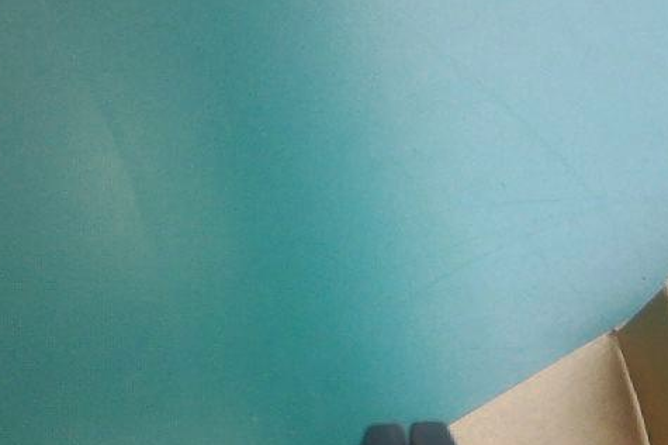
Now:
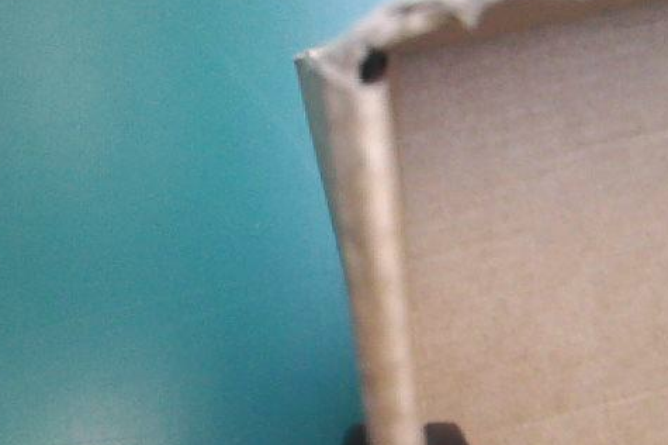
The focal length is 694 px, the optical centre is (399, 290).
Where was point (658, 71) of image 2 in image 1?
out of view
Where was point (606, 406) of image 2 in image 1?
out of view
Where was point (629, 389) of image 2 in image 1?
out of view
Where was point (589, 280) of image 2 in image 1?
out of view
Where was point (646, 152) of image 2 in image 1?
out of view
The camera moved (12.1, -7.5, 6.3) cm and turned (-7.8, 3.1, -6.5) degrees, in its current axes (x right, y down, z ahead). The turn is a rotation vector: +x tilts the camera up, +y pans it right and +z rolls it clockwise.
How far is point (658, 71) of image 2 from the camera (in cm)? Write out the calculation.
In image 1: out of view, so can't triangulate
Depth ≈ 19.0 cm
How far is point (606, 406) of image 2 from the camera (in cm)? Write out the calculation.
In image 1: out of view, so can't triangulate
Depth ≈ 20.0 cm
